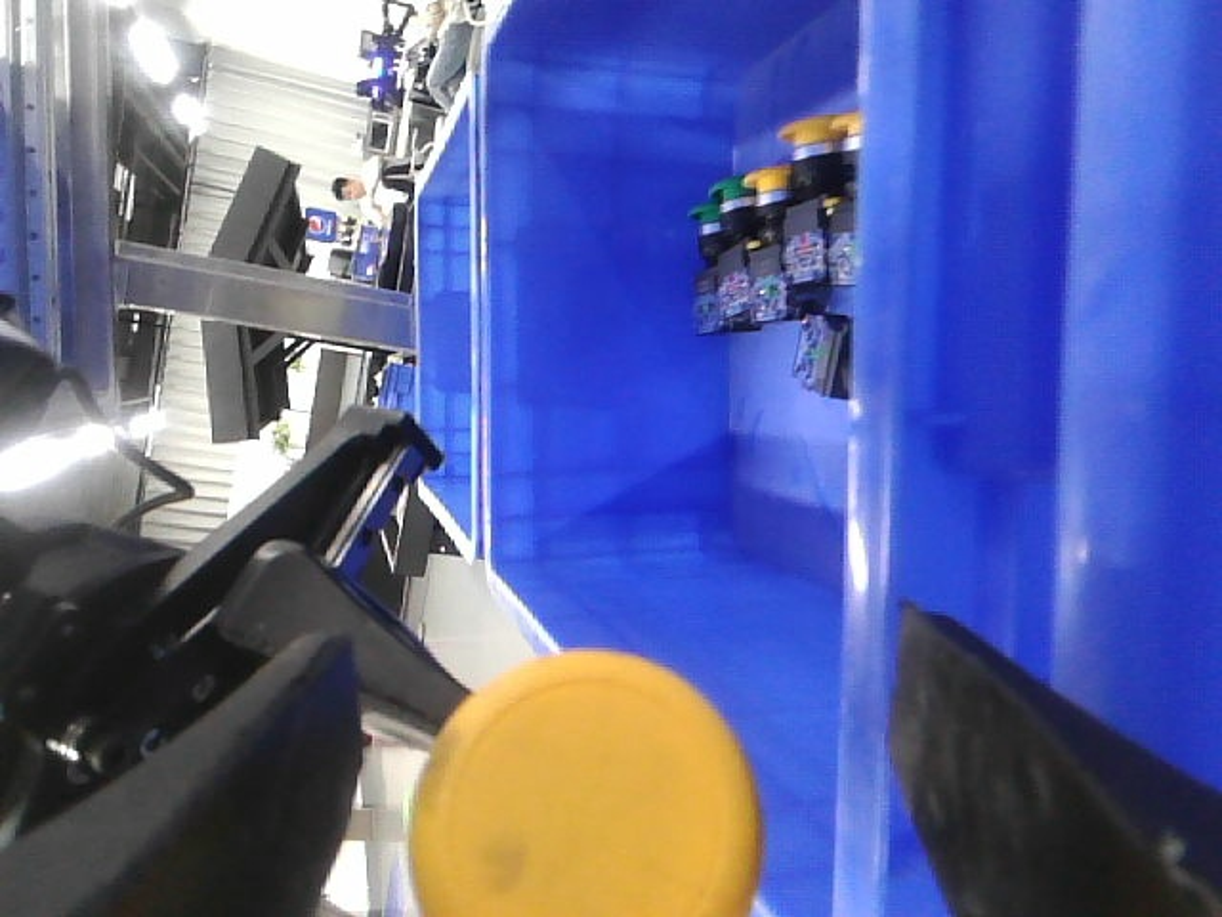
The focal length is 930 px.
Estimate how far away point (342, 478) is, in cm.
21.1
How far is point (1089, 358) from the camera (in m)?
0.116
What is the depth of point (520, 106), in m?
0.541
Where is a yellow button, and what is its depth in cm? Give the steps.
Location: (587, 788)
Opposite edges: (419, 784), (753, 784)
Size in pixels = 753 - 419 = 334 px
True size: about 3.4 cm
Distance = focal length * true size / size in pixels = 930 * 3.4 / 334 = 9.5 cm
